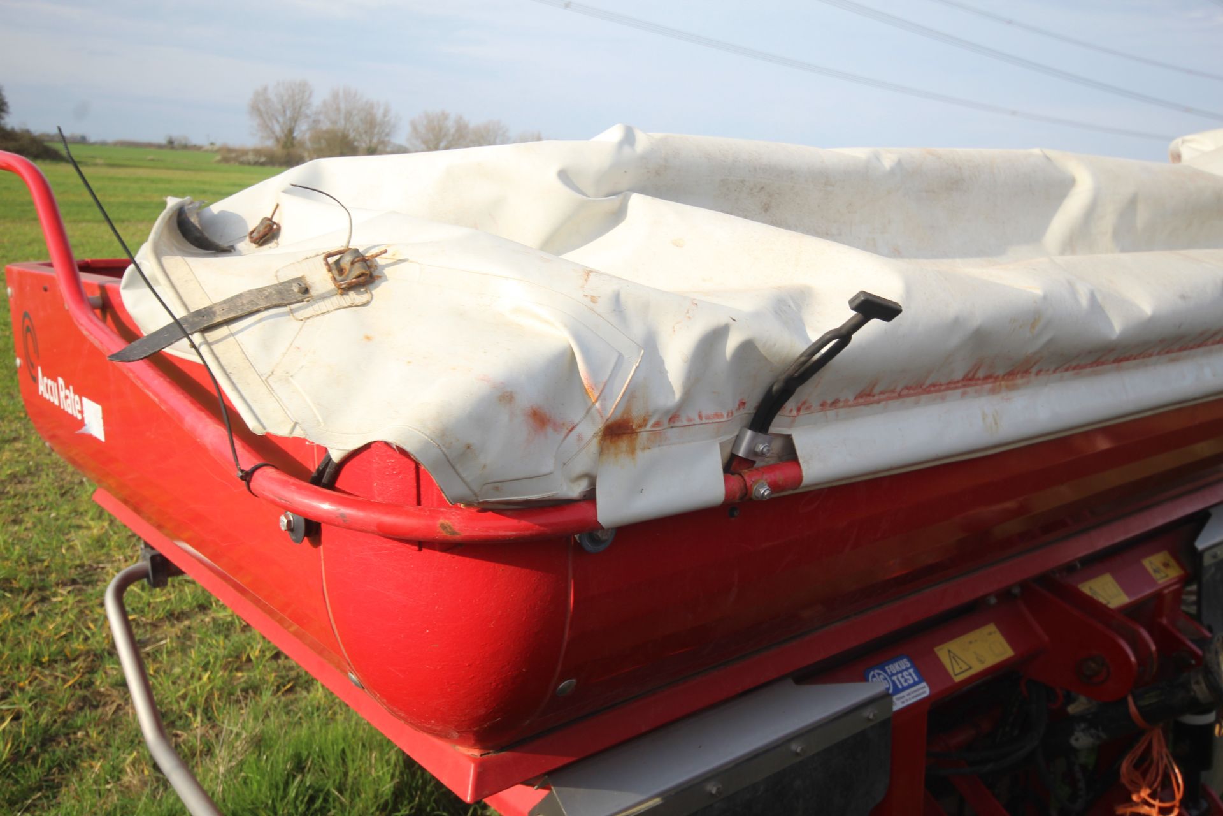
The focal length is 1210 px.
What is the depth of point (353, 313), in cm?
113.6
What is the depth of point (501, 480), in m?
1.031
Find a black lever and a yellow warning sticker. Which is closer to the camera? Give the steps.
Black lever: pixel (810, 370), depth ≈ 116.0 cm
Yellow warning sticker: pixel (974, 652), depth ≈ 175.5 cm
Compare the depths: 116.0 < 175.5
Closer: black lever
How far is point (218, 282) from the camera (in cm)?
125.8
